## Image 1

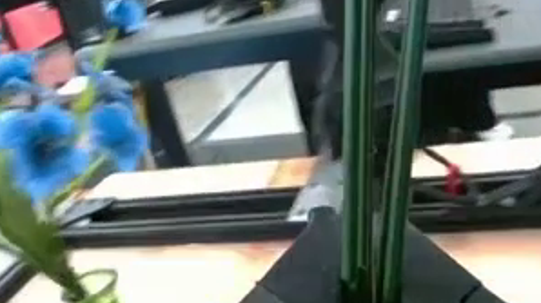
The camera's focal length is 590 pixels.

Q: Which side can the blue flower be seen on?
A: left
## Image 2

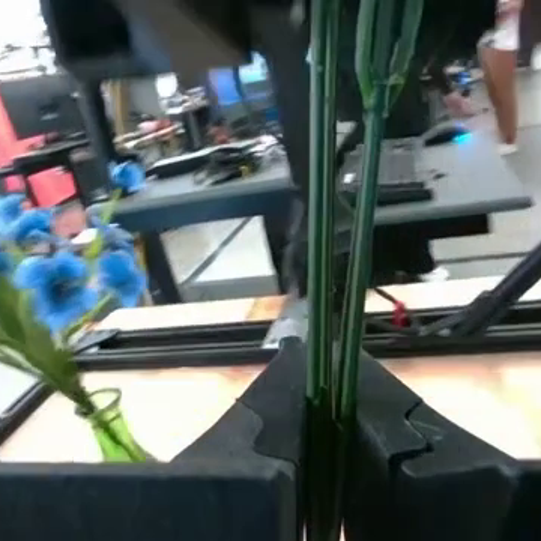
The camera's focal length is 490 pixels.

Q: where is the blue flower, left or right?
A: left
